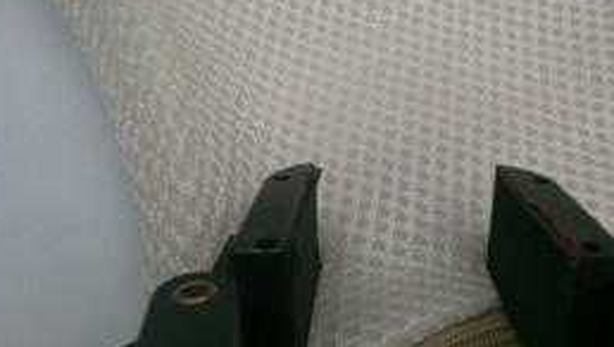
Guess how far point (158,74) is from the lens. Approximately 4.6 in
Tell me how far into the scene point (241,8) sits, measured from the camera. Approximately 5.7 in
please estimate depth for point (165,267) Approximately 3.8 in
